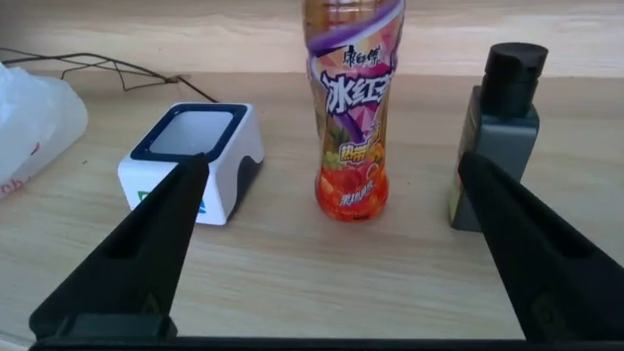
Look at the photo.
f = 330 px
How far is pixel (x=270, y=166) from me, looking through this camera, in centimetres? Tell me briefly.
Roughly 36 cm from the viewpoint.
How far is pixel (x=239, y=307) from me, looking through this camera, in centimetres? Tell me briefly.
Roughly 23 cm from the viewpoint.
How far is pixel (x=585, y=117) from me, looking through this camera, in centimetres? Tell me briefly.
Roughly 38 cm from the viewpoint.
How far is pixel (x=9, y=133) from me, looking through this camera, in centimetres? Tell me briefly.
Roughly 31 cm from the viewpoint.
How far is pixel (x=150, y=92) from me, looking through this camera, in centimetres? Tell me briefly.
Roughly 55 cm from the viewpoint.
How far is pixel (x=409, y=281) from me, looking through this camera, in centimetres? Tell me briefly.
Roughly 23 cm from the viewpoint.
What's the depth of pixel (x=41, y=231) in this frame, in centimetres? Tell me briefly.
Maybe 29 cm.
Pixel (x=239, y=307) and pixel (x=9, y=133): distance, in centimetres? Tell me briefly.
Roughly 29 cm in a straight line.
